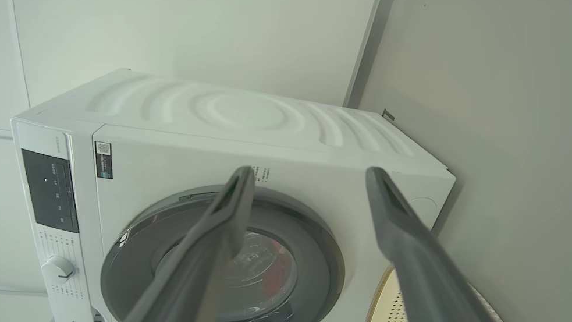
Q1. Find the distance between the surface at (x=28, y=300) and the surface at (x=536, y=267). [centimeters]
A1. 192.1 centimetres

Q2. How much farther into the scene does the surface at (x=28, y=300) lie than the surface at (x=87, y=161), in centimeters?
A2. 87.1 centimetres

Q3. Say whether the surface at (x=147, y=22) sits closer to the lens than the surface at (x=61, y=317) does.
A3. no

Q4. Tell me the distance from the viewpoint to the surface at (x=196, y=132). [centimeters]
A4. 49.8 centimetres

Q5. distance from the surface at (x=280, y=195) to the surface at (x=61, y=317), in centimeters?
A5. 53.0 centimetres

